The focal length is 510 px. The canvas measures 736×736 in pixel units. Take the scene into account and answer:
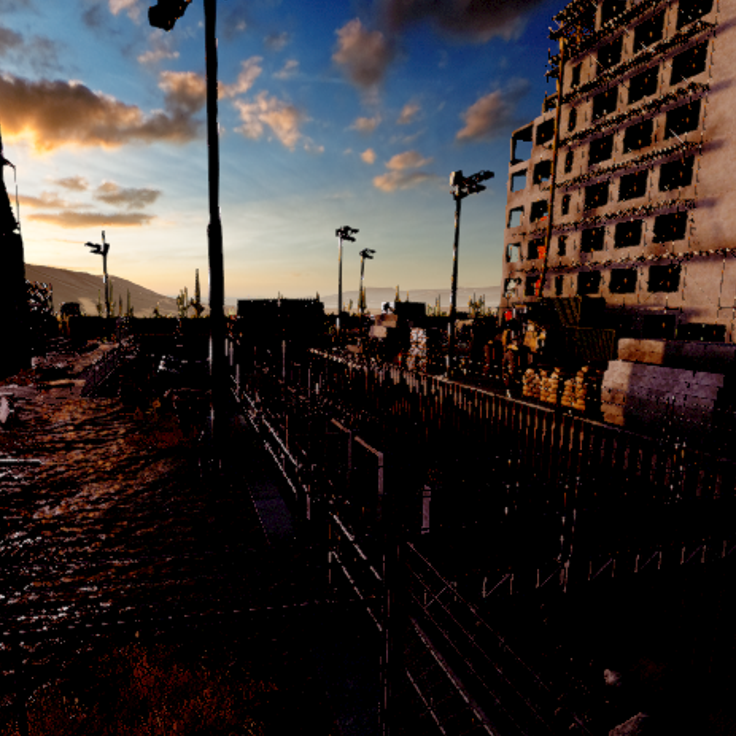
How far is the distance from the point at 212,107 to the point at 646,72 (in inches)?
1925

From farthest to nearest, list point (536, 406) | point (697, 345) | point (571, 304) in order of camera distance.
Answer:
point (571, 304), point (536, 406), point (697, 345)

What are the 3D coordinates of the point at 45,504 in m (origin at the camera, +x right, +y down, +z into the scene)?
(-6.72, 2.86, 9.92)

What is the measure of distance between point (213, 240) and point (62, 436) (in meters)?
8.53

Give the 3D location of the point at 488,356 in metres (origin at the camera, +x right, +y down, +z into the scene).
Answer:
(6.87, -0.55, 30.24)

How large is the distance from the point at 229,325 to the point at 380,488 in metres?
31.5

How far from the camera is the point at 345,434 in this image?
99.0 ft

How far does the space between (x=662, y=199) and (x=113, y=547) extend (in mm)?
48381

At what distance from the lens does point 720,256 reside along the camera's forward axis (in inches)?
1559

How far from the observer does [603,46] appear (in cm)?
4969

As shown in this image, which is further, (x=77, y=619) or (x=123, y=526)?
(x=123, y=526)

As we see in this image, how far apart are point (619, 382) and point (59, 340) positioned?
132 feet

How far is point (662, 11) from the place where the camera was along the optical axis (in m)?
44.3

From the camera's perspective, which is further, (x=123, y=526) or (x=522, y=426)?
(x=522, y=426)

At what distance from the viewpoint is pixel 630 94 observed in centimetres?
4720

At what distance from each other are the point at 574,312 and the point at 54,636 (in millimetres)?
47527

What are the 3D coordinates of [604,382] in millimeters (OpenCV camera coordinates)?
(8461, 582, 19166)

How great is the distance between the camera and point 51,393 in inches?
853

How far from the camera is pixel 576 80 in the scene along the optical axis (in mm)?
54968

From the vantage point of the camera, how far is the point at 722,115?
130ft

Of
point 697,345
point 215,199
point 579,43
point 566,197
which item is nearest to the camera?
point 215,199

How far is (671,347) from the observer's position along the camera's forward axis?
687 inches

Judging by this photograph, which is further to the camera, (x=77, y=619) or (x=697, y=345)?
(x=697, y=345)
